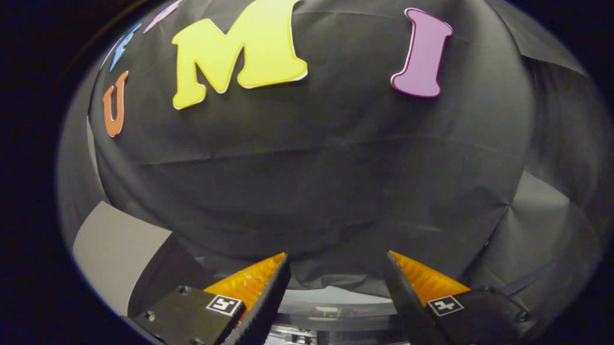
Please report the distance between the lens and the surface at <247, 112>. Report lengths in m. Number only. 0.373
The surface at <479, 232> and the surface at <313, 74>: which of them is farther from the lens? surface at <479, 232>
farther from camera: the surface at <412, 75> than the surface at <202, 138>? no
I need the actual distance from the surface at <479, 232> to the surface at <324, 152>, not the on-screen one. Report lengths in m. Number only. 0.552
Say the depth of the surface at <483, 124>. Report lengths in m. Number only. 0.309
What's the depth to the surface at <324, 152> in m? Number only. 0.420
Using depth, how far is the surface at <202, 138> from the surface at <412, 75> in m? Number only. 0.499
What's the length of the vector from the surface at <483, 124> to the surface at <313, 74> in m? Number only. 0.434
